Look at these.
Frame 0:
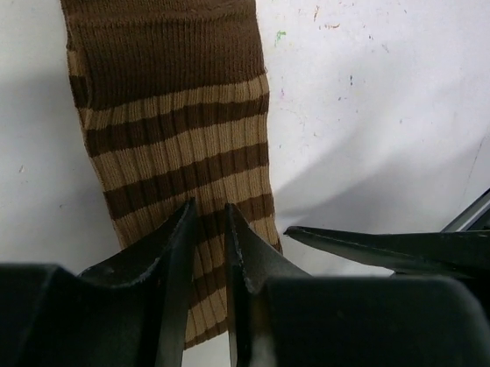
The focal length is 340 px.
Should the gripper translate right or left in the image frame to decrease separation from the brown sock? left
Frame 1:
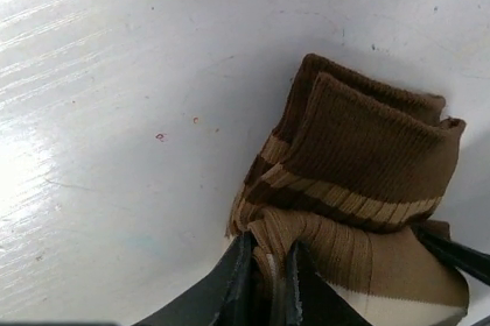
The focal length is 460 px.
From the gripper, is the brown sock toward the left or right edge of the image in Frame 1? right
